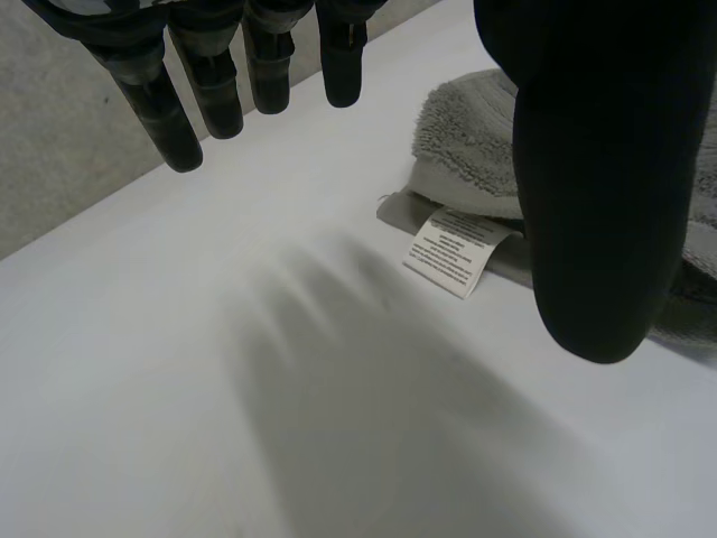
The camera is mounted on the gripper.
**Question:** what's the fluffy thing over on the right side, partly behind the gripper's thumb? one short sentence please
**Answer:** it's a folded towel.

**Question:** Looking at this photo, what's the depth of the spot at (332, 268)? Tell me briefly.
**Answer:** Close to 13.3 inches.

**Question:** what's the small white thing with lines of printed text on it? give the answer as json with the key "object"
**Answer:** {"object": "label"}

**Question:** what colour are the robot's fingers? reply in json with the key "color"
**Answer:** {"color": "black"}

**Question:** For the white label at (454, 252) and the spot at (338, 520), how much farther from the camera is the first? Tell me briefly.
**Answer:** The gap is 3.3 inches.

